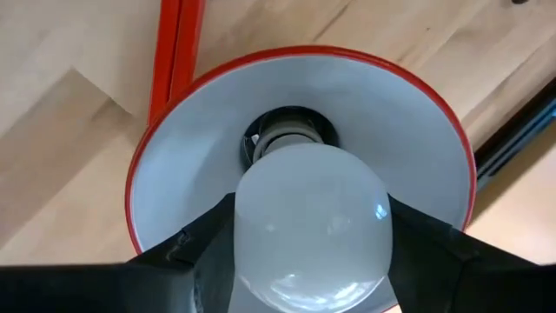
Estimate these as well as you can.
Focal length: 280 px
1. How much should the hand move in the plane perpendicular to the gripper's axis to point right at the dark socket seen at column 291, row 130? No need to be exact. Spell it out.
left: seven millimetres / up: twenty-four millimetres
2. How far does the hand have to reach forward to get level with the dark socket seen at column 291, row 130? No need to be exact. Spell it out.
twenty millimetres
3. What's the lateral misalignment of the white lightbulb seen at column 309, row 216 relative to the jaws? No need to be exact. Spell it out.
left: two millimetres
